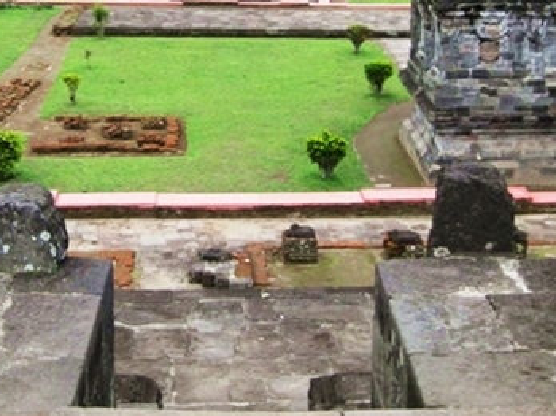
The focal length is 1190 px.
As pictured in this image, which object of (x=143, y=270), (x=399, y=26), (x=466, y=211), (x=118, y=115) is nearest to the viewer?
(x=466, y=211)

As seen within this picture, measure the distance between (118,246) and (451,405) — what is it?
875 cm

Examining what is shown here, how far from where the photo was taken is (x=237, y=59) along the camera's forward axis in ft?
84.2

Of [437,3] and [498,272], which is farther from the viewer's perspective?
[437,3]

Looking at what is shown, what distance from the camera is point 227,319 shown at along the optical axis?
10.6 meters

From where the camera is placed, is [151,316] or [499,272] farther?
[151,316]

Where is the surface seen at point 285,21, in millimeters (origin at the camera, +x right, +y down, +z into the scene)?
(179, -4632, 29455)

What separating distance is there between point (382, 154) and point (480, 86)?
233 centimetres

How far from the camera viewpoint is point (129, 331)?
34.1 ft

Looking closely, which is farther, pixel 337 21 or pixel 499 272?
pixel 337 21

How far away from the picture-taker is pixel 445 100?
55.0ft

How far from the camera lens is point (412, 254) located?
13.7 metres

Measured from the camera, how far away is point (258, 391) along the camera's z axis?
933cm

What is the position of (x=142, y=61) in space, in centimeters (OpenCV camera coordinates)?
(-292, -316, 2544)

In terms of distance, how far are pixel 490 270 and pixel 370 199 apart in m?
7.81

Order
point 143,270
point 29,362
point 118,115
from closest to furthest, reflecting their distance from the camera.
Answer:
point 29,362
point 143,270
point 118,115

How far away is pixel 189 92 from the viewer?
2255 centimetres

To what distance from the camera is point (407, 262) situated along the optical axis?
7.68 meters

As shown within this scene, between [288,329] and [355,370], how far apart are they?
1.02m

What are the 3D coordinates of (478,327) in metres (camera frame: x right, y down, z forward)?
(1.12, 0.67, 6.80)

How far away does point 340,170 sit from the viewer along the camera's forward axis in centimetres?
1763

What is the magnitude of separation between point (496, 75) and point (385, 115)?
13.8 ft

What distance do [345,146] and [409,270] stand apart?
9971 millimetres
